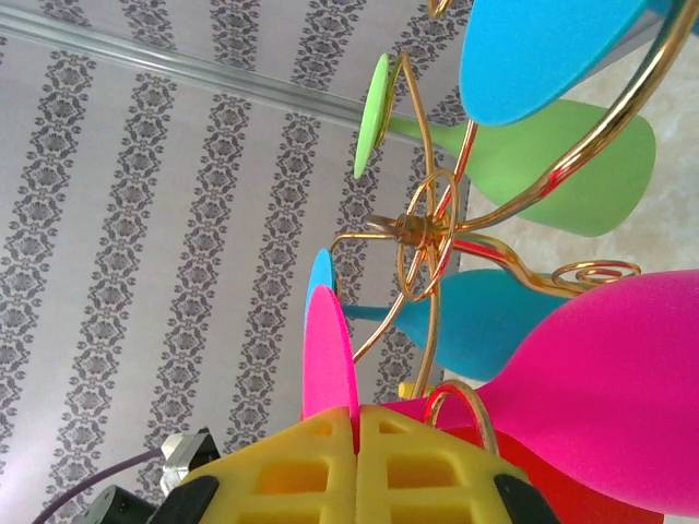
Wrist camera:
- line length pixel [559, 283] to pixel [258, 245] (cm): 64.7
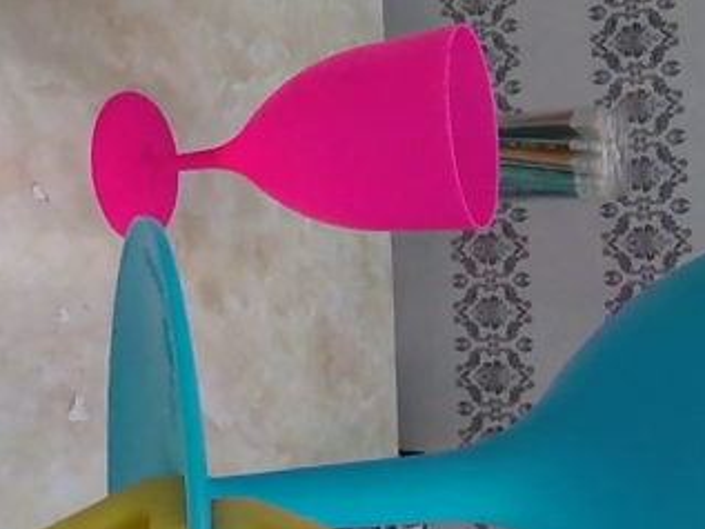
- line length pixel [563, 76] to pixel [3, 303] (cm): 62.9
